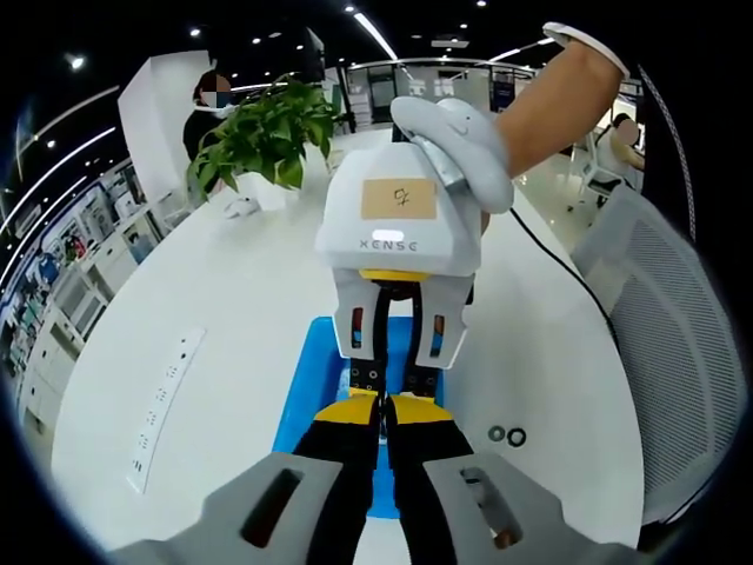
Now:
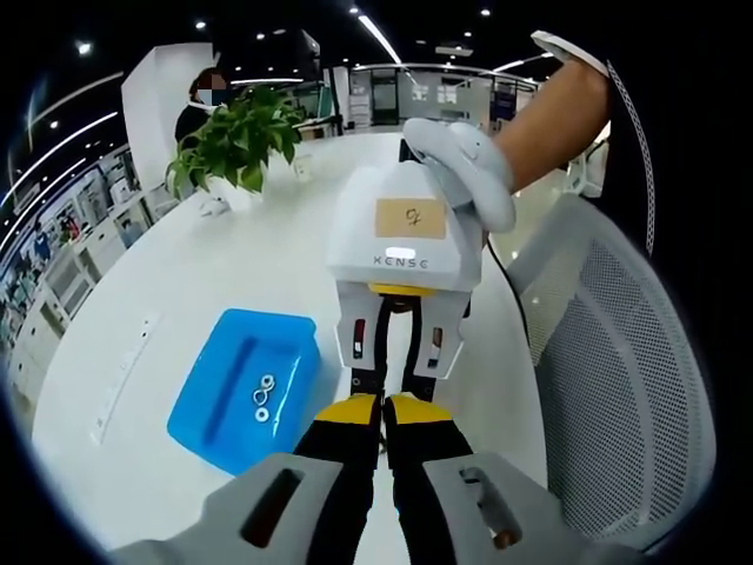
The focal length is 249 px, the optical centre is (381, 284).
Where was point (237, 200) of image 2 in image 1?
[269, 199]
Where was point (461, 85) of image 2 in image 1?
[458, 77]
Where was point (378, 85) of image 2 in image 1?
[375, 82]
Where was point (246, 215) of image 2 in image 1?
[281, 215]
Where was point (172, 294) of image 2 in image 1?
[212, 306]
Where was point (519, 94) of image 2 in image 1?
[517, 82]
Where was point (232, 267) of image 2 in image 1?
[285, 270]
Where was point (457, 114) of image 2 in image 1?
hidden
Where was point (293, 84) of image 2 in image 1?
hidden
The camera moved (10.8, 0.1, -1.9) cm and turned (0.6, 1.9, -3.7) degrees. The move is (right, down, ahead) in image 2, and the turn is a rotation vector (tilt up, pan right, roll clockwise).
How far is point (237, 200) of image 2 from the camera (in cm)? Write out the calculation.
Same point in image 1: (269, 199)
Lens distortion: too large to triangulate
Estimated depth ≈ 58.4 cm
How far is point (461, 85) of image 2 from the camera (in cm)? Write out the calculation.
Same point in image 1: (458, 77)
Lens distortion: too large to triangulate
Estimated depth ≈ 419.4 cm
